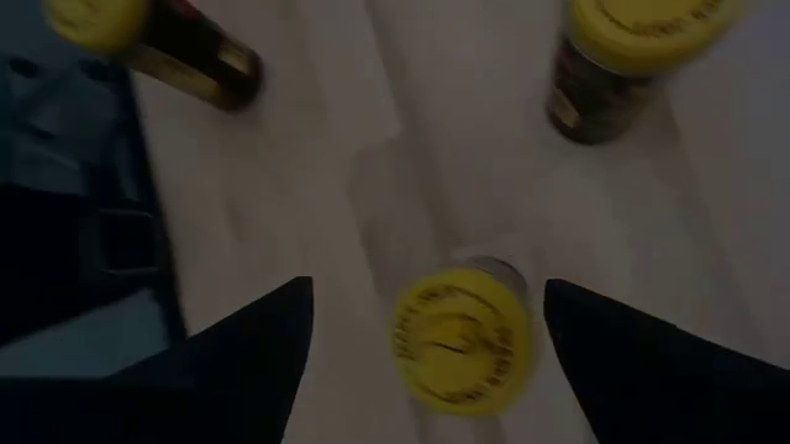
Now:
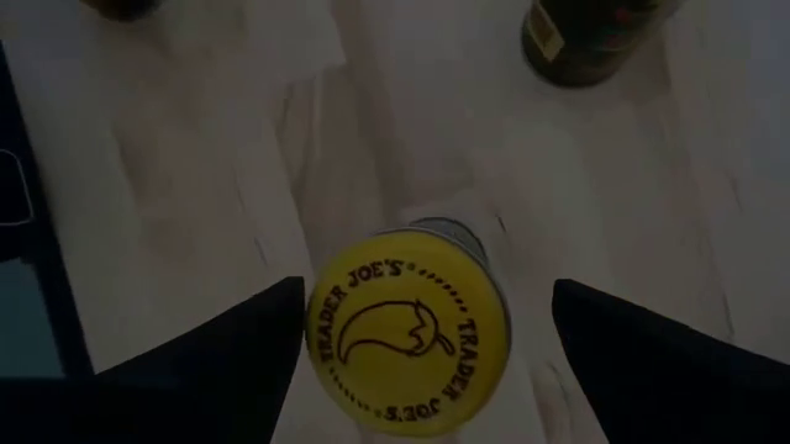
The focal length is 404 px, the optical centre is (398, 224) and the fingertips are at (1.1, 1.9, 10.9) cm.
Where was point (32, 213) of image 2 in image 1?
[157, 264]
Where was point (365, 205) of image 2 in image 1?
[420, 249]
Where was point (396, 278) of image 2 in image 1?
[452, 299]
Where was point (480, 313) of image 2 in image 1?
[512, 322]
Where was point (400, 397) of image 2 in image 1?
[456, 385]
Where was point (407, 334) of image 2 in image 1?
[461, 339]
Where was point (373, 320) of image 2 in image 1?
[436, 329]
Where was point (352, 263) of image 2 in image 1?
[419, 289]
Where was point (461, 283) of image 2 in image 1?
[496, 301]
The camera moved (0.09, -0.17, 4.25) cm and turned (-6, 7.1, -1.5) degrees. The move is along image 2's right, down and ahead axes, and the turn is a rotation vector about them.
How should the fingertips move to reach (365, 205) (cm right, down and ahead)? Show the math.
In image 1: (420, 249)
Lens distortion: small
With the camera's turn undone = (420, 249) rotated by (6, -7.1, 1.5) degrees = (370, 207)
Disparity in x = 370 - 365 = 5 px, too small to triangulate
Depth ≈ 20.4 cm
Right of the camera = (x - centre x) · depth / focal length = (365 - 398) · 20.4 / 404 = -1.7 cm
Down from the camera = (y - centre y) · depth / focal length = (205 - 224) · 20.4 / 404 = -1.0 cm
Offset = (right, down, depth) - fingertips = (-1.7, -1.0, 20.4) - (1.1, 1.9, 10.9) = (-2.8, -2.9, 9.5) cm
Between the fingers? no
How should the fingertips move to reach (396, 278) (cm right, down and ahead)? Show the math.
In image 1: (452, 299)
Lens distortion: small
With the camera's turn undone = (452, 299) rotated by (6, -7.1, 1.5) degrees = (400, 256)
Disparity in y = 256 - 278 = -22 px
Pixels from centre = 256 - 224 = 32 px
Depth = (focal length · move down - pixels from centre · move ahead) / disparity = (404 · (-0.17) - 32 · 4.25) / (-22) = (-68.68 - 136) / (-22) = -204.68 / (-22) = 9.3 cm
Right of the camera = (x - centre x) · depth / focal length = (396 - 398) · 9.3 / 404 = 0.0 cm
Down from the camera = (y - centre y) · depth / focal length = (278 - 224) · 9.3 / 404 = 1.2 cm
Offset = (right, down, depth) - fingertips = (0.0, 1.2, 9.3) - (1.1, 1.9, 10.9) = (-1.1, -0.7, -1.6) cm
Between the fingers? maybe
